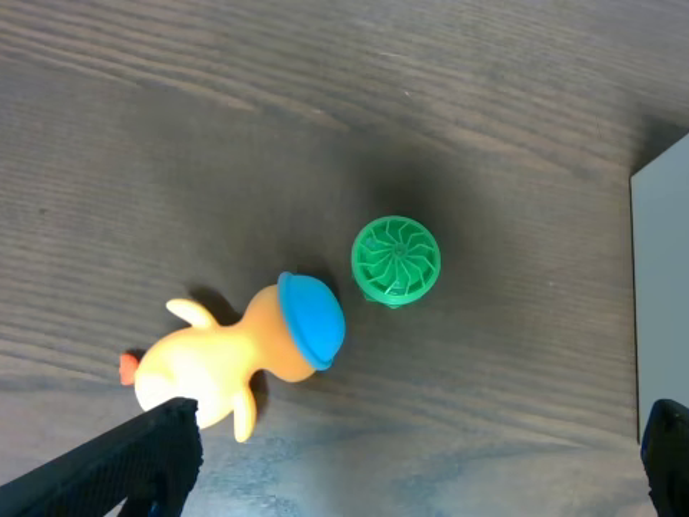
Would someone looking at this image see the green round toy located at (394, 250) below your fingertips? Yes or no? no
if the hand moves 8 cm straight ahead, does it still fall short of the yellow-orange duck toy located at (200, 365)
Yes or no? yes
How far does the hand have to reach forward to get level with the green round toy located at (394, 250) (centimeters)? 17.1 cm
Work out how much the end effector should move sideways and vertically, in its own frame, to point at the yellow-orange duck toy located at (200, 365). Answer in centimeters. 10.0 cm left; 6.8 cm down
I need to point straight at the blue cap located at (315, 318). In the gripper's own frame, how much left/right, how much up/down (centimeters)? 4.9 cm left; 5.7 cm down
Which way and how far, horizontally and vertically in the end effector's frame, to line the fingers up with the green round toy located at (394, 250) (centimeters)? 1.1 cm left; 4.1 cm down
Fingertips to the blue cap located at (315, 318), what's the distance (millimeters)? 147 mm
